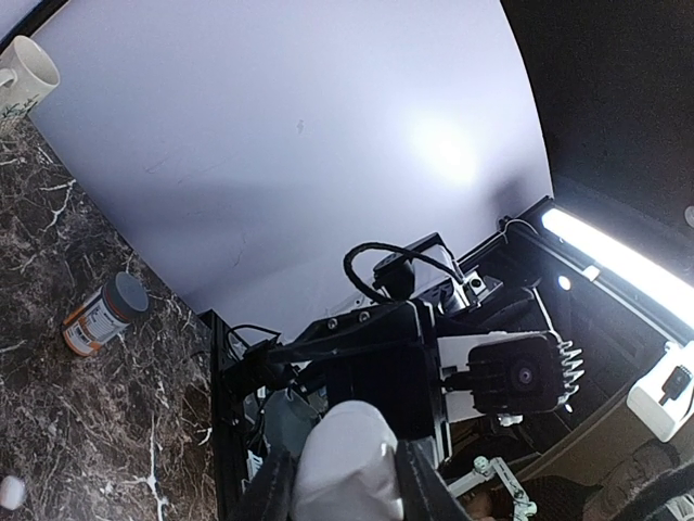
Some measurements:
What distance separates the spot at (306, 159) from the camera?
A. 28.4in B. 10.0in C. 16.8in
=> A
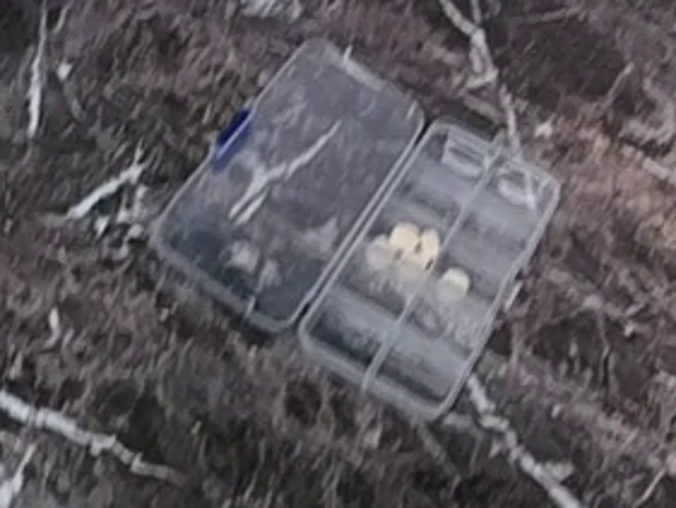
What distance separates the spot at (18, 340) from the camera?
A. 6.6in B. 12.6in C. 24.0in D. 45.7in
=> B
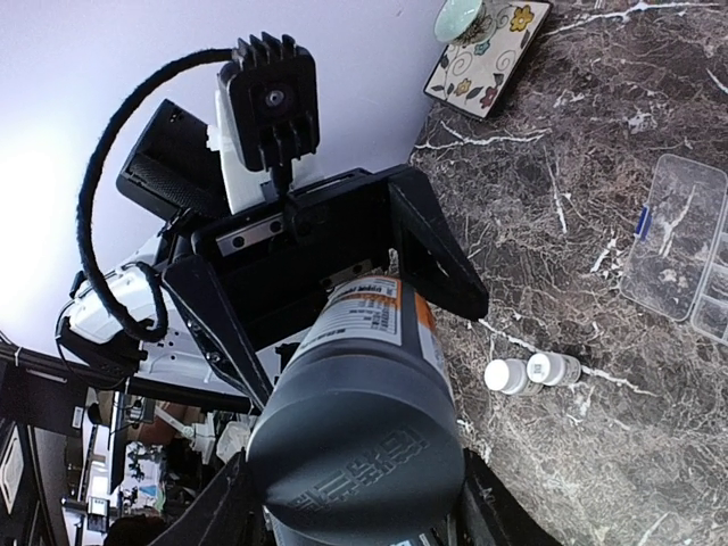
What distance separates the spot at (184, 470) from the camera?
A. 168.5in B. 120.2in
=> B
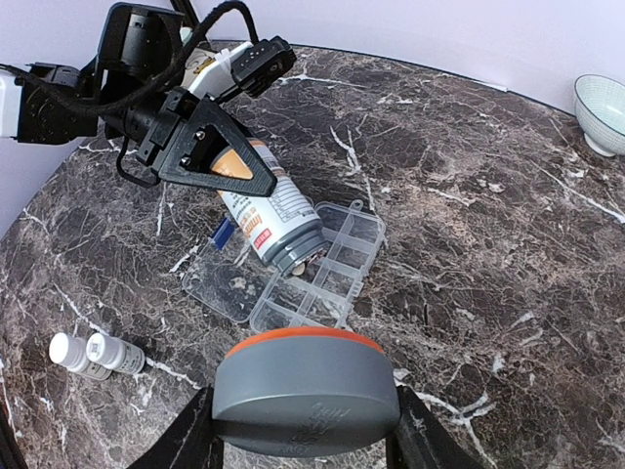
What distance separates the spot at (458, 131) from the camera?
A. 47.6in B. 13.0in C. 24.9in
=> B
